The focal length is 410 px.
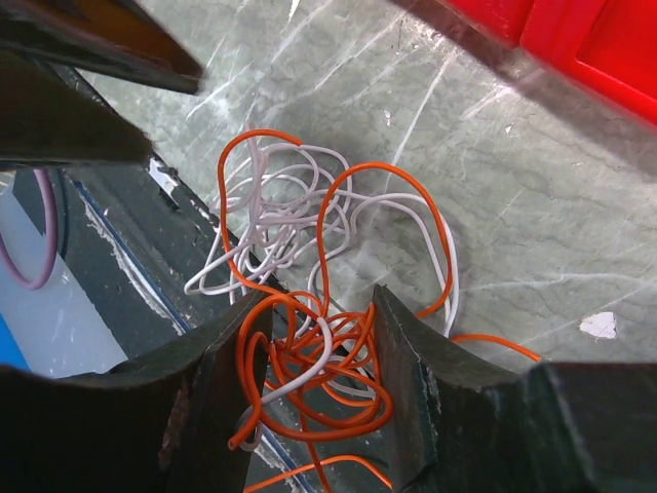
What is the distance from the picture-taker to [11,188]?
1.123ft

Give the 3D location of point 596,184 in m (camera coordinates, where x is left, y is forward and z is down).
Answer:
(-0.079, 0.122, -0.018)

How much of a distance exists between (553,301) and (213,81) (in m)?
0.189

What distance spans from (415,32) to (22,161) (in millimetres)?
138

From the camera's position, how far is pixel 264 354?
130 mm

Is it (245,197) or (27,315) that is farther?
(27,315)

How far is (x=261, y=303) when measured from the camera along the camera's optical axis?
12.5cm

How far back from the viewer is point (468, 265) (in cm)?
14.4

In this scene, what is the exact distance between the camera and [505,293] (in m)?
0.138

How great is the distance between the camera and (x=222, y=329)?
10.0 cm

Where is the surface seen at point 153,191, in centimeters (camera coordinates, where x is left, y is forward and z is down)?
(11.0, 24.1, -3.2)

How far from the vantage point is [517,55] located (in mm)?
132

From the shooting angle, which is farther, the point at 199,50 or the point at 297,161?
the point at 199,50

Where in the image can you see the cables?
[282, 216]

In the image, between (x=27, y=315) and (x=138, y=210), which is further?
(x=27, y=315)

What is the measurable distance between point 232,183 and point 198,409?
5.91 inches

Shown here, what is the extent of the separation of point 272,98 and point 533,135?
0.381 feet

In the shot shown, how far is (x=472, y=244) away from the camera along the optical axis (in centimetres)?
14.3
